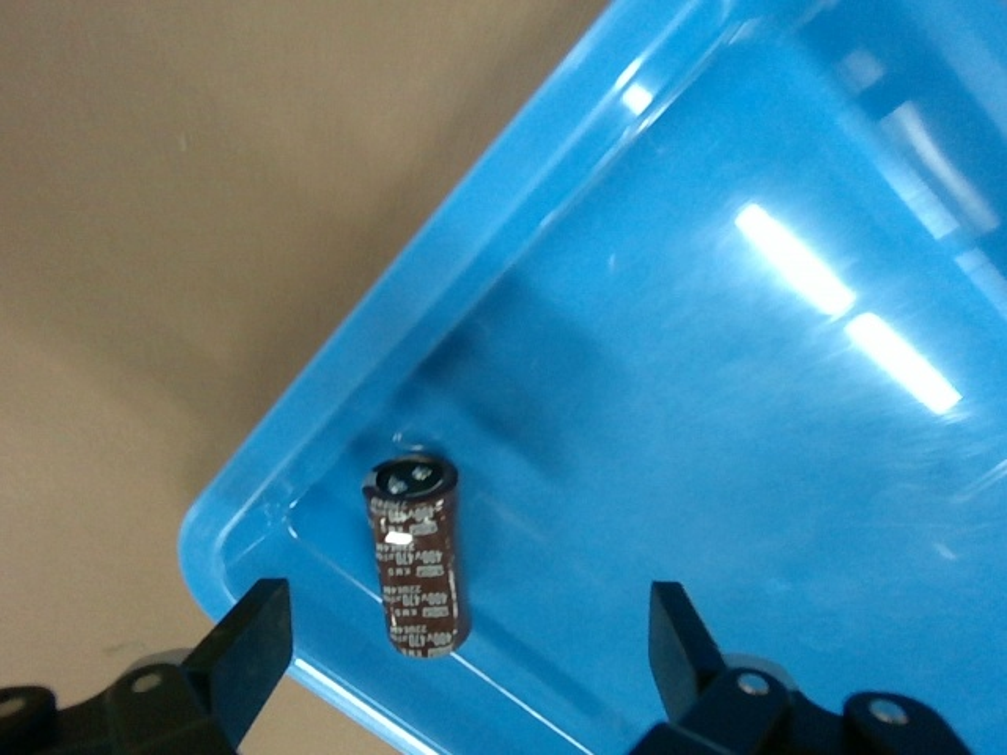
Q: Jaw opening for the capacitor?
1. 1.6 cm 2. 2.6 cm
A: 2
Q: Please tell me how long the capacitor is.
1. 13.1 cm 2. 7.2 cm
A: 2
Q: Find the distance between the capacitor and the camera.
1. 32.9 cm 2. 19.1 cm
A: 2
